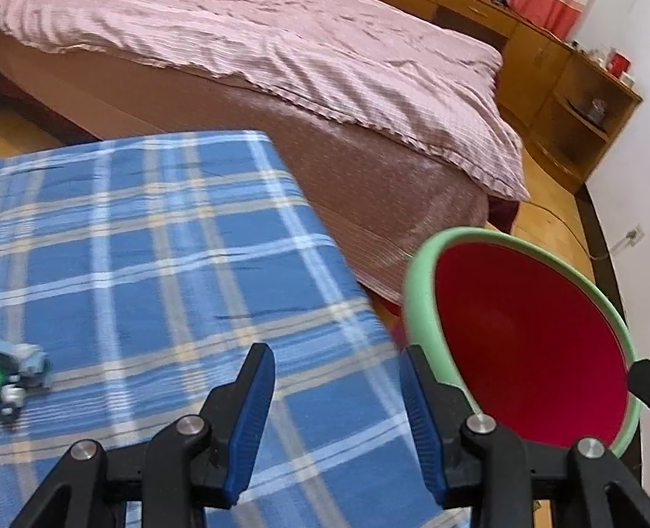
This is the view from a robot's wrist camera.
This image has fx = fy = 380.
Operator: Distance of the point at (614, 82) from the lens in cm?
Robot: 153.4
Operator: Does the point at (633, 284) or the point at (351, 174) sit farther from the camera?
Robot: point at (633, 284)
Operator: How do the point at (242, 527) and the point at (634, 409) compare, which is closer to the camera?
Robot: point at (242, 527)
Operator: Along the viewing direction, how far away is the point at (118, 375) in cm?
Robot: 18.2
